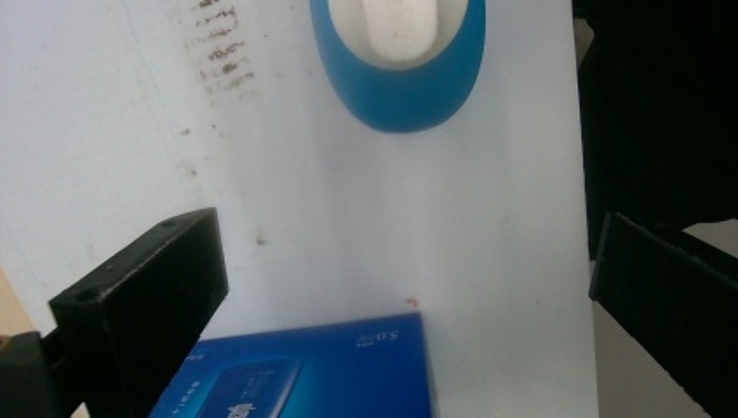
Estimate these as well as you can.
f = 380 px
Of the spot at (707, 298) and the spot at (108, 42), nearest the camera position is the spot at (707, 298).
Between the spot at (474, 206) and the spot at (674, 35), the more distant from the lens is the spot at (674, 35).
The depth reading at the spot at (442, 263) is 309 mm.
